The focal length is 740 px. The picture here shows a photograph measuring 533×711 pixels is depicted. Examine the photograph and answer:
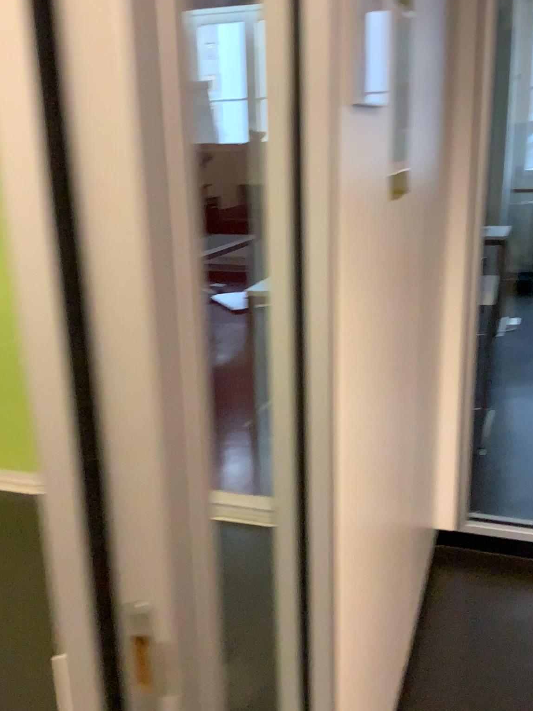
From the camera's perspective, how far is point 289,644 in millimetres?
1128

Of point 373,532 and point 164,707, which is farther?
point 373,532

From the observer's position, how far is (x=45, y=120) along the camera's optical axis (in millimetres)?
451

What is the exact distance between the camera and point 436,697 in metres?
1.99

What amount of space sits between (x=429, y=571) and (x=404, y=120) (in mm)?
1646

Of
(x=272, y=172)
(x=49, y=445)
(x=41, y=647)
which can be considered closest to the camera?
(x=49, y=445)

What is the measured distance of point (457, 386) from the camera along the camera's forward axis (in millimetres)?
2613

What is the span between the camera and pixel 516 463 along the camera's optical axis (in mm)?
3462

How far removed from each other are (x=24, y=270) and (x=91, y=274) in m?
0.04

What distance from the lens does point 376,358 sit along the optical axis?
147 cm

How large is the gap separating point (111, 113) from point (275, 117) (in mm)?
355

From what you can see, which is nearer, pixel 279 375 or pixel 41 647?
pixel 279 375

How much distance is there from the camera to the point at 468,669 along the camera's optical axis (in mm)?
2089

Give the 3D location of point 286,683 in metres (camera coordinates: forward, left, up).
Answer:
(1.13, -0.03, -0.50)

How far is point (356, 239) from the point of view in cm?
111

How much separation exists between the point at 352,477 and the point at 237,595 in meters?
1.04

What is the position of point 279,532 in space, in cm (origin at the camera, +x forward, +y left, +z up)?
(102, -2, -24)

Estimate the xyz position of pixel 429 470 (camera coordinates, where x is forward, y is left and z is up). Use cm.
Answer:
(262, -58, -41)

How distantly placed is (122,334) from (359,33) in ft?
2.02

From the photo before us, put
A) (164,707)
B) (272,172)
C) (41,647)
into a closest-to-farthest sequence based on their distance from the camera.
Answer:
(164,707) < (272,172) < (41,647)

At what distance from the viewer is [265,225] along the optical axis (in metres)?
0.93

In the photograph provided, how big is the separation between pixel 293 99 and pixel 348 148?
0.33ft
